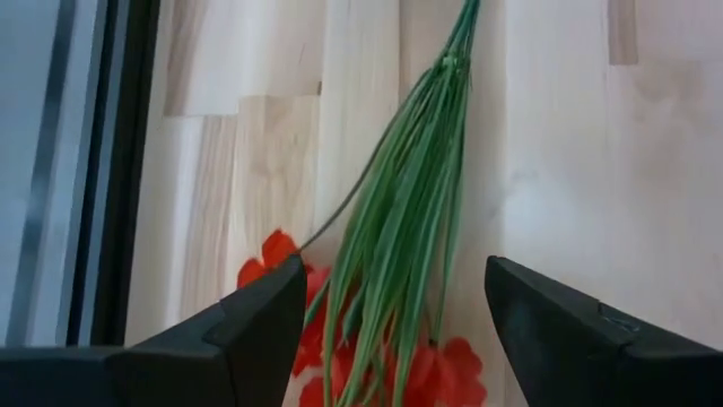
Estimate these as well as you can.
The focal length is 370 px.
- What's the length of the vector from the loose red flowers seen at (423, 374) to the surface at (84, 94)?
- Roughly 21.2 cm.
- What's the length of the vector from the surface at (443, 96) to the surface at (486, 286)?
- Roughly 8.6 cm.
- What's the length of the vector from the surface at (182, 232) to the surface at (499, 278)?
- Roughly 15.5 cm.
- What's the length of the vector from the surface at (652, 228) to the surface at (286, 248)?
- Roughly 15.8 cm.
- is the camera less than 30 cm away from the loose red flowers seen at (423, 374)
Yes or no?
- Yes.
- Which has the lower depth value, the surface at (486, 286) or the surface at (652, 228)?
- The surface at (486, 286).
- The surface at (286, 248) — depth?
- Roughly 16.9 cm.
